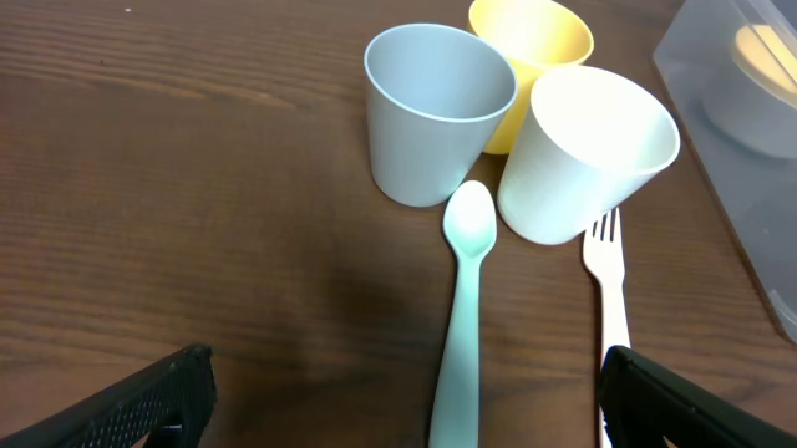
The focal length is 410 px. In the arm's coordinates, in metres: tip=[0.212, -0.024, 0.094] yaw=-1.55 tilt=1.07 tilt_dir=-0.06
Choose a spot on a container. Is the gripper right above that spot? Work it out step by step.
Container: at (726, 50)
Spot straight below the gripper: (363, 430)
Offset right in the picture ≈ 0.244 m
Offset up in the picture ≈ 0.243 m
Picture right, in the arm's axes = (cos(yaw), sin(yaw)) = (cos(-1.55), sin(-1.55)) = (0.021, -1.000)
Picture up, in the arm's axes = (-sin(yaw), cos(yaw)) = (1.000, 0.021)
Move = offset right × picture right + offset up × picture up = 0.244 × (0.021, -1.000) + 0.243 × (1.000, 0.021) = (0.248, -0.239) m
Goal = tip + move = (0.212, -0.024) + (0.248, -0.239) = (0.460, -0.263) m
Length of the move = √(0.248² + (-0.239)²) = 0.344 m
Lined up (within 0.02 m)? 0.344 ≥ 0.02, so no
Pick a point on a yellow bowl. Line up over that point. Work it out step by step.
Yellow bowl: at (532, 29)
Spot straight below the gripper: (363, 430)
Offset right in the picture ≈ 0.093 m
Offset up in the picture ≈ 0.229 m
Picture right, in the arm's axes = (cos(yaw), sin(yaw)) = (cos(-1.55), sin(-1.55)) = (0.021, -1.000)
Picture up, in the arm's axes = (-sin(yaw), cos(yaw)) = (1.000, 0.021)
Move = offset right × picture right + offset up × picture up = 0.093 × (0.021, -1.000) + 0.229 × (1.000, 0.021) = (0.231, -0.088) m
Goal = tip + move = (0.212, -0.024) + (0.231, -0.088) = (0.443, -0.112) m
Length of the move = √(0.231² + (-0.088)²) = 0.247 m
Lined up before the move (within 0.02 m)? 0.247 ≥ 0.02, so no
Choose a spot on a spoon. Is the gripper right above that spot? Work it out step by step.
Spoon: at (468, 218)
Spot straight below the gripper: (363, 430)
Offset right in the picture ≈ 0.056 m
Offset up in the picture ≈ 0.116 m
Picture right, in the arm's axes = (cos(yaw), sin(yaw)) = (cos(-1.55), sin(-1.55)) = (0.021, -1.000)
Picture up, in the arm's axes = (-sin(yaw), cos(yaw)) = (1.000, 0.021)
Move = offset right × picture right + offset up × picture up = 0.056 × (0.021, -1.000) + 0.116 × (1.000, 0.021) = (0.117, -0.054) m
Goal = tip + move = (0.212, -0.024) + (0.117, -0.054) = (0.329, -0.078) m
Length of the move = √(0.117² + (-0.054)²) = 0.129 m
Lined up (within 0.02 m)? 0.129 ≥ 0.02, so no
